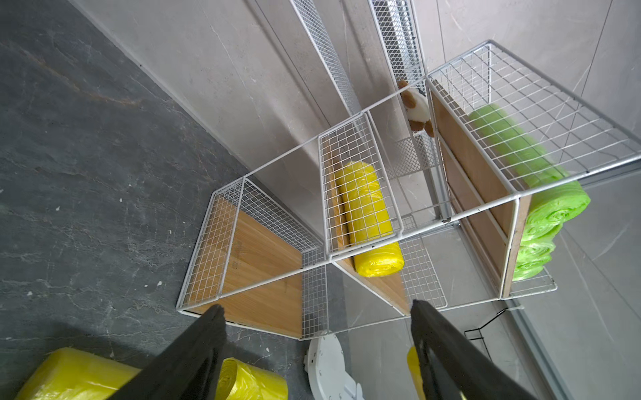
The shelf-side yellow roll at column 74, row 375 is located 234 millimetres from the end effector's fingertips.
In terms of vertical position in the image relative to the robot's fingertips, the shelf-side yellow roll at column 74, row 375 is further down.
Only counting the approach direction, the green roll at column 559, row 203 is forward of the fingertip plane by 99 millimetres.
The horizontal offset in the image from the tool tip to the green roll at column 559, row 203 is 199 millimetres right.
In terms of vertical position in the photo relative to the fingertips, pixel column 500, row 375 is further down.
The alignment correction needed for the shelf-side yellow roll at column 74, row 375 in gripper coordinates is 198 millimetres left and 118 millimetres down.
